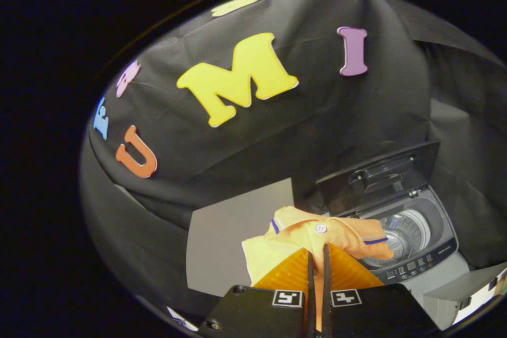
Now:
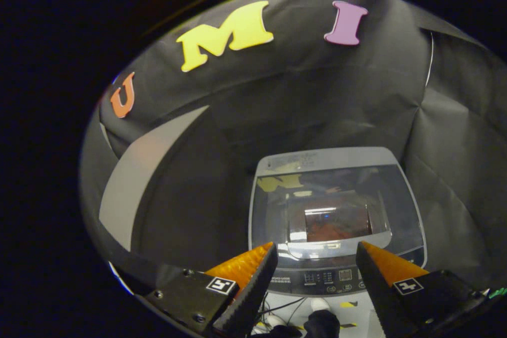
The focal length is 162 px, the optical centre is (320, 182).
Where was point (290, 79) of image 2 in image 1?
[324, 117]
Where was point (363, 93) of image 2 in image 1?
[380, 116]
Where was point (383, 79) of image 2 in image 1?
[393, 101]
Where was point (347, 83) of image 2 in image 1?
[367, 111]
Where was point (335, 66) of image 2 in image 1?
[355, 99]
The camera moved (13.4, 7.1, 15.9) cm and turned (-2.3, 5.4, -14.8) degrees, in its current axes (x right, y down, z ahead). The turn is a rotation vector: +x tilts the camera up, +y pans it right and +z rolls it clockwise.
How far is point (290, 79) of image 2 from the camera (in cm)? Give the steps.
Match in image 1: (324, 117)
Lens distortion: too large to triangulate
Depth ≈ 40.2 cm
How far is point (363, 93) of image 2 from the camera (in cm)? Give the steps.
Match in image 1: (380, 116)
Lens distortion: too large to triangulate
Depth ≈ 46.3 cm
